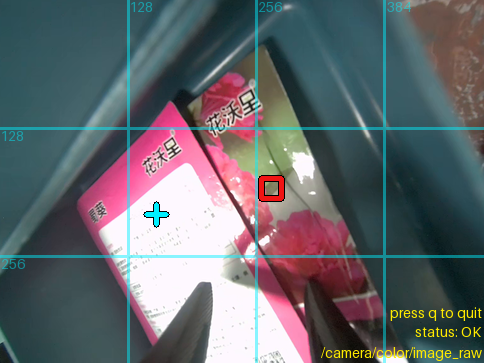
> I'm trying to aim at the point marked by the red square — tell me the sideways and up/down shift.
Right 0.5 cm / up 3.9 cm.
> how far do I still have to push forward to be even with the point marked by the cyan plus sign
3.0 cm.
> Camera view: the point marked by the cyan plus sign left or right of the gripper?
Left.
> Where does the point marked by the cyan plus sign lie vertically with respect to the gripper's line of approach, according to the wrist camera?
Up 1.7 cm.
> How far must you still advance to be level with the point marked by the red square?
2.0 cm.
